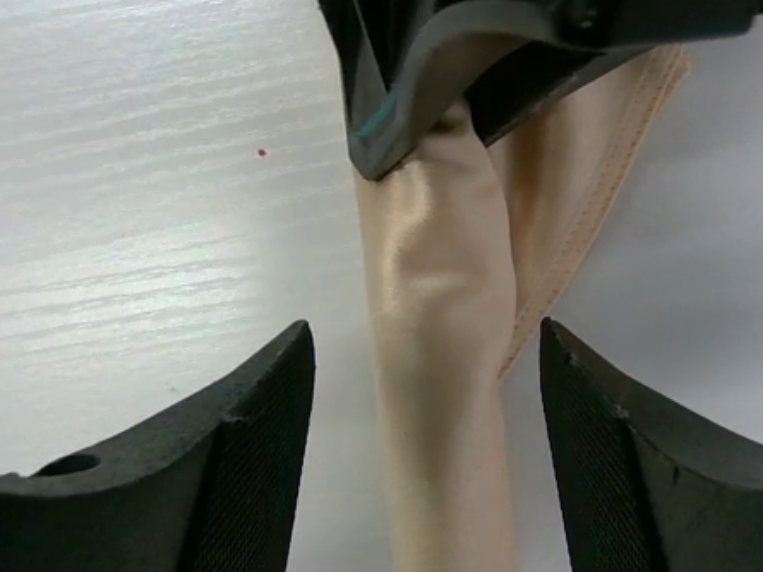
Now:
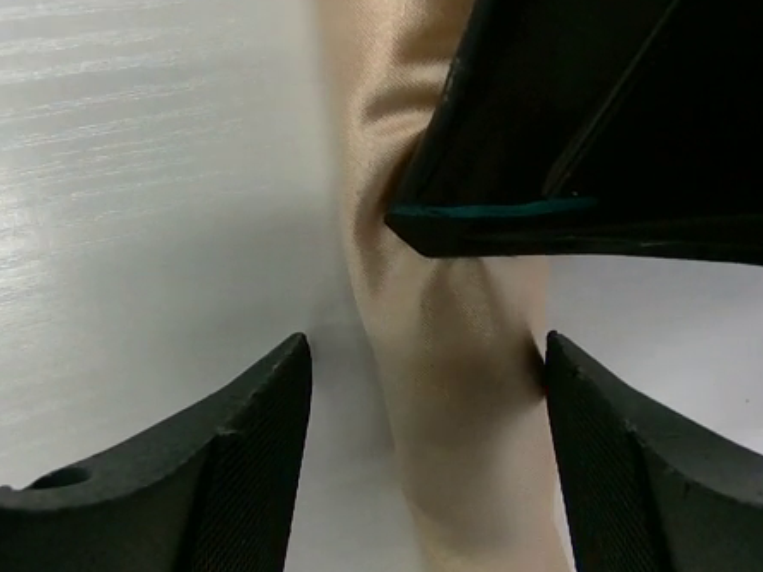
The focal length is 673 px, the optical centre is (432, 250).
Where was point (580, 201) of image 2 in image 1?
moved
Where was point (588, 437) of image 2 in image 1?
on the gripper
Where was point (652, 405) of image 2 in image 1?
on the gripper
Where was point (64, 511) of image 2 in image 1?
on the gripper
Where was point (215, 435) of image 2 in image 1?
on the gripper
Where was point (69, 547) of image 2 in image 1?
on the gripper
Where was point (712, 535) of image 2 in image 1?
on the gripper
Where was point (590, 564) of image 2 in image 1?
on the gripper
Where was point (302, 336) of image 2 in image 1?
on the gripper
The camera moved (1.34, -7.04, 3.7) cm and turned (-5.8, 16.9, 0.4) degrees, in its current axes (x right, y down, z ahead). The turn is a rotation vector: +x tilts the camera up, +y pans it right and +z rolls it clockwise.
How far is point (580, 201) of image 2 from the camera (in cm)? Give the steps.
Match in image 1: it moved, so can't triangulate
Estimated depth ≈ 10.6 cm
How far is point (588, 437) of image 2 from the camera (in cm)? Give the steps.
Match in image 1: it moves with the camera, so can't triangulate
Estimated depth ≈ 10.7 cm
